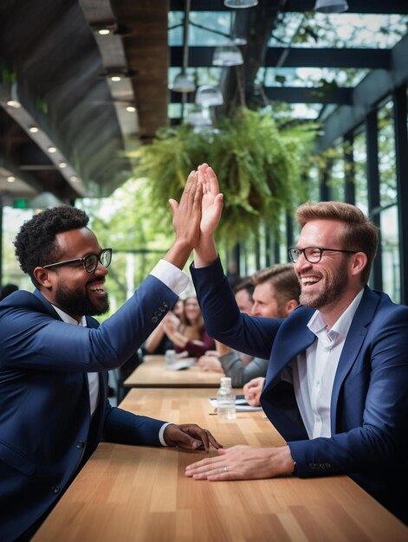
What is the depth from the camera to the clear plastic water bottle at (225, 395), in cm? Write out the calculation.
Edge pixels: (224, 376), (226, 419)
Real span across the line of sight: about 18.7 cm
Span in the image = sqrt((226 - 224)^2 + (419 - 376)^2) = 43 px
Focal length: about 750 px
Depth = focal length * real span / span in the image = 750 * 18.7 / 43 = 326.2 cm
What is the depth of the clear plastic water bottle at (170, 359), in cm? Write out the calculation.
Edge pixels: (171, 349), (169, 367)
Real span across the line of sight: about 15.5 cm
Span in the image = sqrt((171 - 169)^2 + (367 - 349)^2) = 18 px
Depth = focal length * real span / span in the image = 750 * 15.5 / 18 = 645.8 cm
